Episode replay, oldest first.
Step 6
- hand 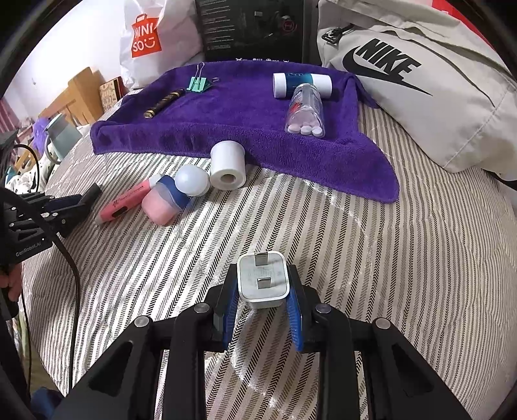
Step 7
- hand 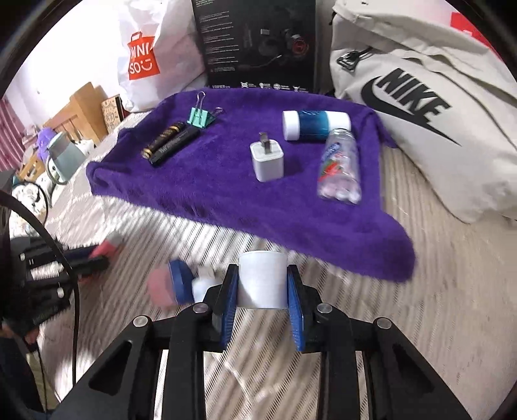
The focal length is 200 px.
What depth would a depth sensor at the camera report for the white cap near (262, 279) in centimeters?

10.0

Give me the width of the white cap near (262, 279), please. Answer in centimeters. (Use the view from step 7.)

2.6

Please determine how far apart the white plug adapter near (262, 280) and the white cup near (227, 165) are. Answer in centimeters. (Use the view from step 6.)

8.8

